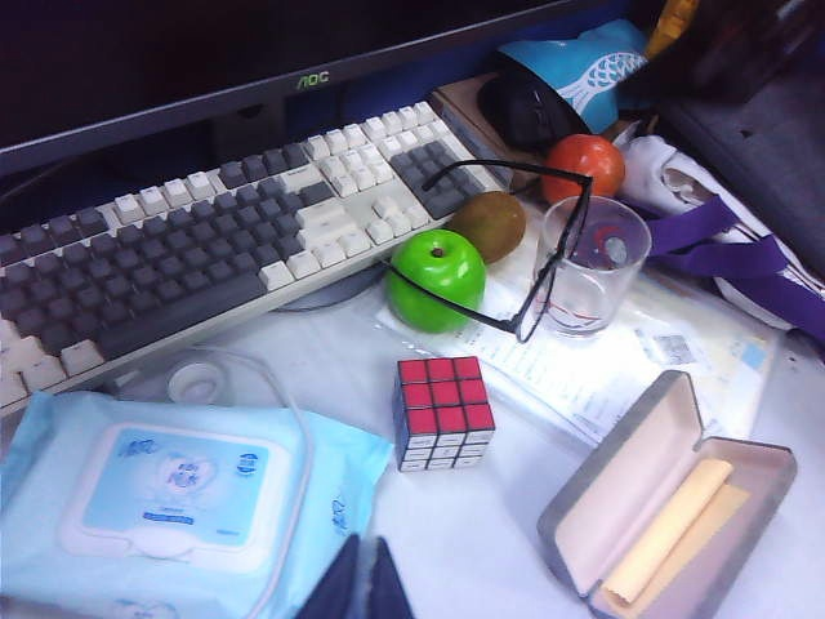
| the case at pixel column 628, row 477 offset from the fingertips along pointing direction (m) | 0.239 |
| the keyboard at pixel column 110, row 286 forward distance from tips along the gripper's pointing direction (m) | 0.305 |
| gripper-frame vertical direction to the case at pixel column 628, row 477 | down |
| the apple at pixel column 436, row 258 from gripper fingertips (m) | 0.356 |
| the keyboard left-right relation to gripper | left |
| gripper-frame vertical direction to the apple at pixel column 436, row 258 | down |
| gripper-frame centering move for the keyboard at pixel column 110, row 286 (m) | 0.215 left / 0.107 down |
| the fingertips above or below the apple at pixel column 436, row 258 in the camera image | below |
